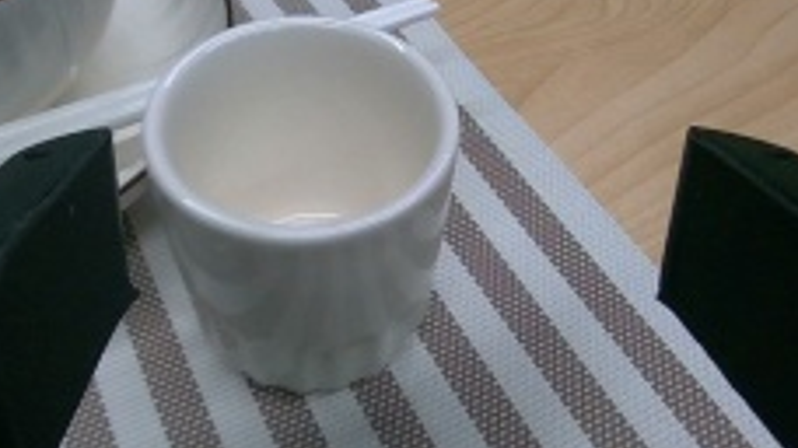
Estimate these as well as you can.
Q1. I need the length of the small white glazed ceramic cup at x=302, y=120. (Unit: inches) Return JSON.
A1. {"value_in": 3.4}

Q2. Measure the width of the small white glazed ceramic cup at x=302, y=120 from the image. (Unit: inches) Return JSON.
A2. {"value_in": 2.1}

Q3. How far is the small white glazed ceramic cup at x=302, y=120 from where the picture was taken? (Unit: inches) Return JSON.
A3. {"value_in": 7.4}

